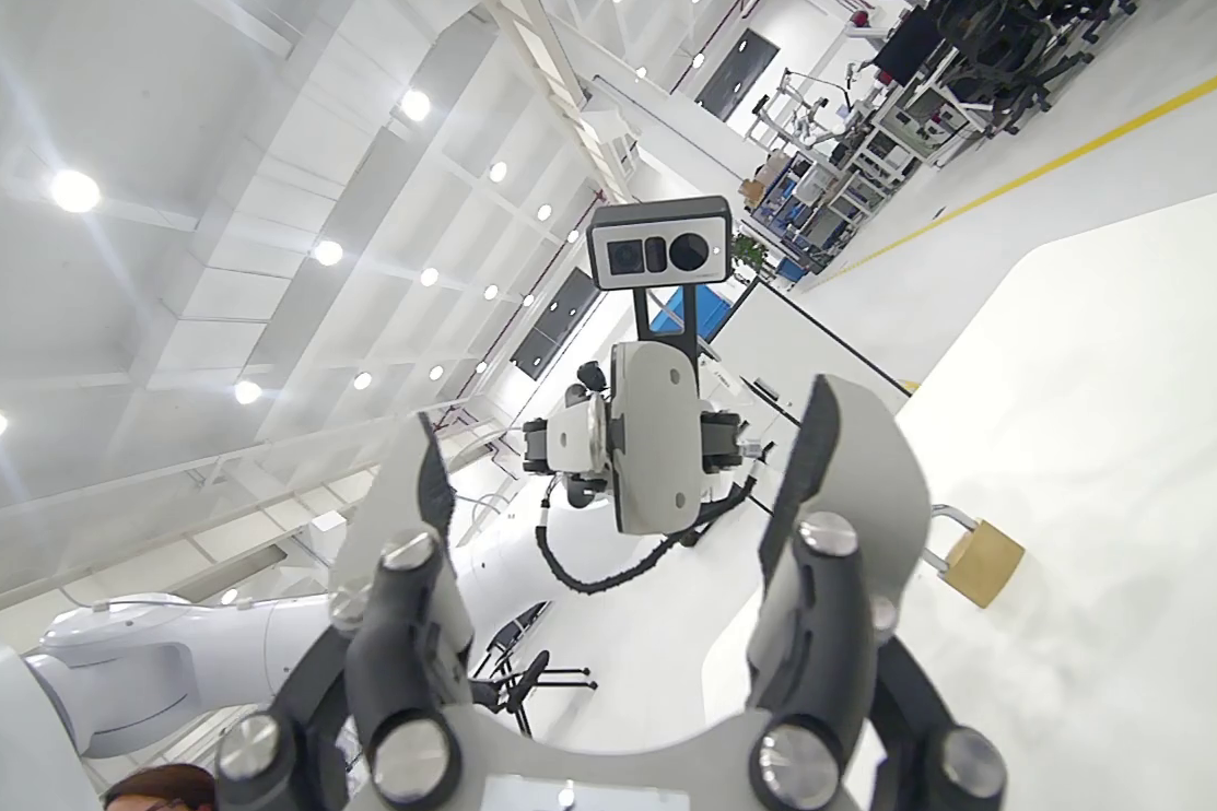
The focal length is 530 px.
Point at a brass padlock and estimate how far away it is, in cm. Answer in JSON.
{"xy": [983, 563], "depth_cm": 29.7}
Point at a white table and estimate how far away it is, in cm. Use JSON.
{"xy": [1116, 471], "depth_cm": 27.0}
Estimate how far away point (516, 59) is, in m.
4.048
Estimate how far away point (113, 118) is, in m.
2.166
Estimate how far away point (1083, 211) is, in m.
1.934
